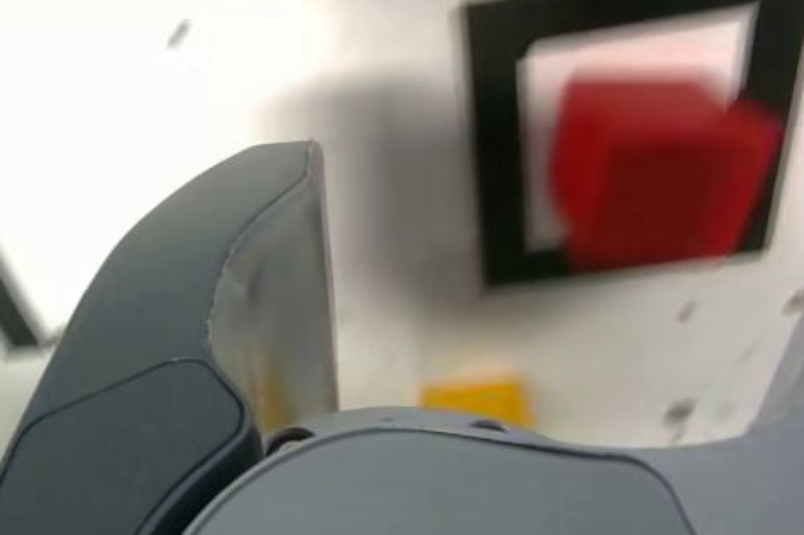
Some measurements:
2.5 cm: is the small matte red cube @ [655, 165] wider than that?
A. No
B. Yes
B
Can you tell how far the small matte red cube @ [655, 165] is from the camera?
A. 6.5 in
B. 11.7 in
A
